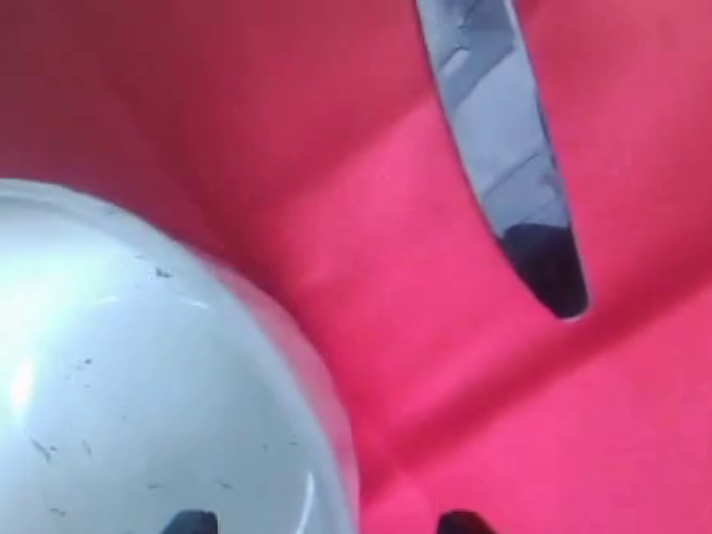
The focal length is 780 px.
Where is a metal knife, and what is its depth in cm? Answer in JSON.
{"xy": [501, 145], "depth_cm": 14.5}
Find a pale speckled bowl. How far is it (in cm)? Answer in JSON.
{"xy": [54, 460], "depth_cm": 19.7}
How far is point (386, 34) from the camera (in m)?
0.15
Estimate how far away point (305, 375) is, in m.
0.13
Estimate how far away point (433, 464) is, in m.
0.16
